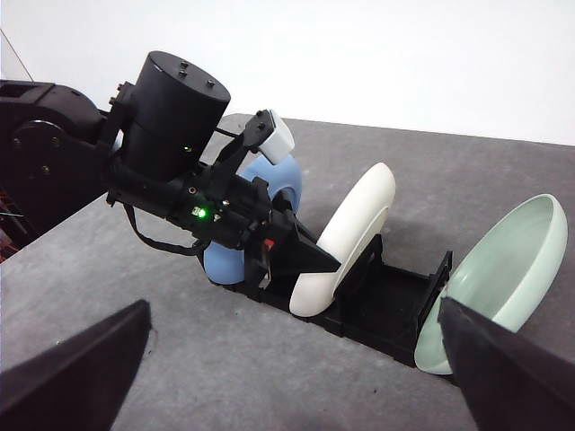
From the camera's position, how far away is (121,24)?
1190 mm

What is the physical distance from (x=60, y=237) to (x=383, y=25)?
0.75 meters

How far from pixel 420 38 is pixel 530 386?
73.7cm

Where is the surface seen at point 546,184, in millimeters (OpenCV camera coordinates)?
(373, -44, 606)

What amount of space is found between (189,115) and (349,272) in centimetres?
25.4

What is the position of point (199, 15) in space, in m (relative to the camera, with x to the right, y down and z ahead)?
(-0.231, -0.478, 0.982)

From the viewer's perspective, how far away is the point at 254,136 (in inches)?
12.99

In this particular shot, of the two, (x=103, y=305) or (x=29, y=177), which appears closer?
(x=29, y=177)

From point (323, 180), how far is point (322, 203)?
0.07 metres

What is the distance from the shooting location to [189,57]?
1104mm

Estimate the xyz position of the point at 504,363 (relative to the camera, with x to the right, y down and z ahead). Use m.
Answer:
(0.043, 0.030, 0.083)

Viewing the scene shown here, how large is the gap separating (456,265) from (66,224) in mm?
776

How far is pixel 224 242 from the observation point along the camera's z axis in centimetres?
36.7

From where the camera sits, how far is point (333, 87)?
0.88 meters

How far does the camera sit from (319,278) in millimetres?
403

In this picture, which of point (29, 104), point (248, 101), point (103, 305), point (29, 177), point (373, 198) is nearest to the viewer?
point (29, 104)

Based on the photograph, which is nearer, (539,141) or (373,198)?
(373,198)

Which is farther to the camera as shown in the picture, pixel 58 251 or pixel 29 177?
pixel 58 251

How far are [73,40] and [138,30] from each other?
42.3 cm

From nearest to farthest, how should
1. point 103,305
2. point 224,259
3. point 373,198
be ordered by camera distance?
point 373,198
point 224,259
point 103,305

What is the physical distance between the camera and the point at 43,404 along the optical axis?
0.07m

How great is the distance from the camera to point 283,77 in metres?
0.95

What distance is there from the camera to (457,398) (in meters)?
0.40
